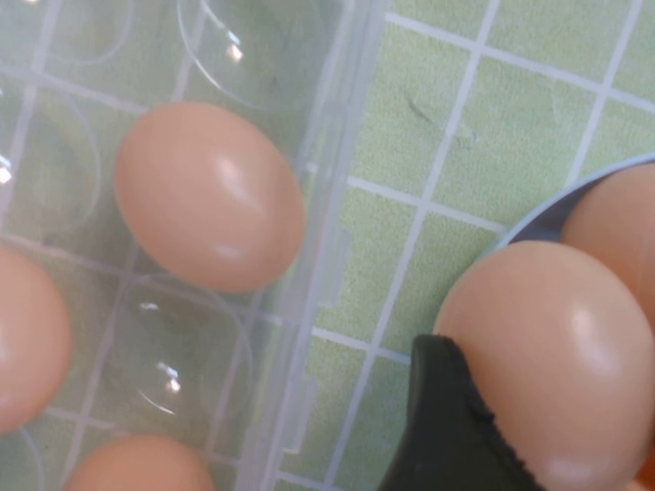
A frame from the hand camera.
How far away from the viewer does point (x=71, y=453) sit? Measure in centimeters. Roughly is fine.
20 centimeters
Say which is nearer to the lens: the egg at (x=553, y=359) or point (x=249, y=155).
the egg at (x=553, y=359)
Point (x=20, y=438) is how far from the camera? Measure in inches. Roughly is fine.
8 inches
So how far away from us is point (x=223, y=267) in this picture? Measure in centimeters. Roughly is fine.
15 centimeters
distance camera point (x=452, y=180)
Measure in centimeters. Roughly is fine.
19 centimeters
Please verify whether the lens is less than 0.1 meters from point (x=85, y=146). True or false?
false
